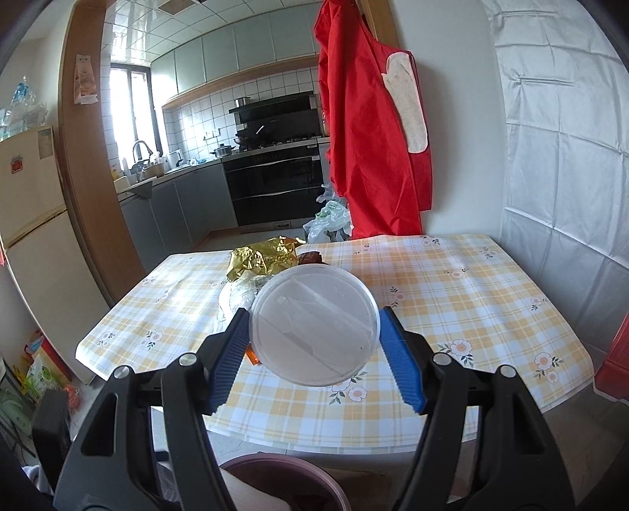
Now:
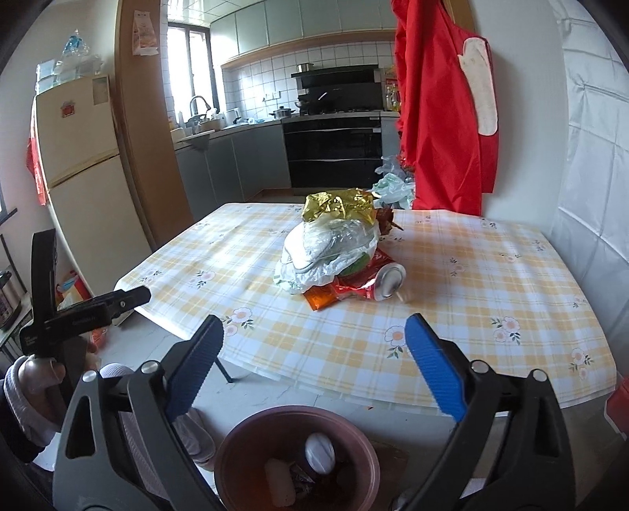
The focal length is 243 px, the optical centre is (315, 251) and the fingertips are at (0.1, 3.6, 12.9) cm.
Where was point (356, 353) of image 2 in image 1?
[298, 403]
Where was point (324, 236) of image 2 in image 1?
[248, 294]
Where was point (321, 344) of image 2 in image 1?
[264, 397]
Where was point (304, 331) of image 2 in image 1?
[247, 386]
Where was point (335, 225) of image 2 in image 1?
[258, 282]
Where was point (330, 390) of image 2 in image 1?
[278, 441]
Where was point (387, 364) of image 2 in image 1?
[329, 411]
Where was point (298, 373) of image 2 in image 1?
[246, 428]
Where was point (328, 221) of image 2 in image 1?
[251, 278]
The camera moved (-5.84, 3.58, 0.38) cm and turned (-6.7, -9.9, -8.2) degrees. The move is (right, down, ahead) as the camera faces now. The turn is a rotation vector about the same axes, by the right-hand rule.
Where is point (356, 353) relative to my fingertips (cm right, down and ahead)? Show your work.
Match in image 1: (298, 403)
Lens distortion: too large to triangulate
Depth by eye ≈ 32.4 cm
Right of the camera ≈ 5.9 cm
Down from the camera ≈ 14.6 cm
From the fingertips = (right, down, depth) - fingertips = (5.9, 14.6, 32.4) - (0.1, 3.6, 12.9) = (5.8, 11.0, 19.5) cm
Between the fingers? no
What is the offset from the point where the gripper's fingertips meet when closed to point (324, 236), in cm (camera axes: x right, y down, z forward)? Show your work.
Match in image 1: (248, 294)
Lens distortion: too large to triangulate
Depth by eye ≈ 37.3 cm
Right of the camera = (x - centre x) · depth / focal length = (324 - 315) · 37.3 / 243 = 1.4 cm
Down from the camera = (y - centre y) · depth / focal length = (236 - 251) · 37.3 / 243 = -2.3 cm
From the fingertips = (right, down, depth) - fingertips = (1.4, -2.3, 37.3) - (0.1, 3.6, 12.9) = (1.3, -5.9, 24.4) cm
Between the fingers? no
